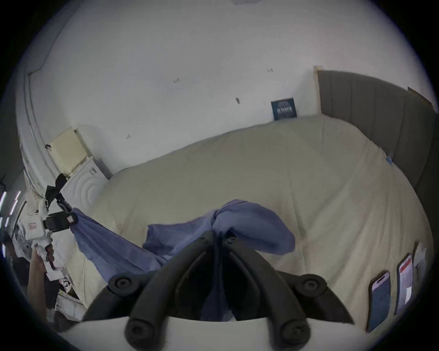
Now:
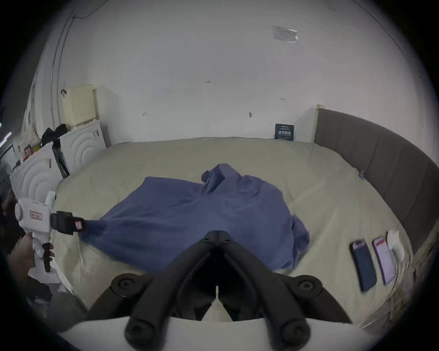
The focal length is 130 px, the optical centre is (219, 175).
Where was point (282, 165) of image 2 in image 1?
[288, 168]
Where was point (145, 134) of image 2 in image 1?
[138, 156]
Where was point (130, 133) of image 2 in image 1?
[124, 159]
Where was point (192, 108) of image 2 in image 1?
[172, 114]
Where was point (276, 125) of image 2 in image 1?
[272, 103]
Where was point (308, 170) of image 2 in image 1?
[323, 169]
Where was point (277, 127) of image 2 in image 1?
[274, 106]
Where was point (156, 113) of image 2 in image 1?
[139, 132]
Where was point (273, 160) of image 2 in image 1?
[276, 161]
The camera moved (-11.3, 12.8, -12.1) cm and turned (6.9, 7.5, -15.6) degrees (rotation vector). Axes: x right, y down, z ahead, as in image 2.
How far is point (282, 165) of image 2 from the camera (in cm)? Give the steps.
In image 1: (288, 168)
Lens distortion: too large to triangulate
Depth by eye ~ 54.7 cm
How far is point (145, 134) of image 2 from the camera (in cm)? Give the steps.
In image 1: (138, 156)
Lens distortion: too large to triangulate
Depth by eye ~ 113.9 cm
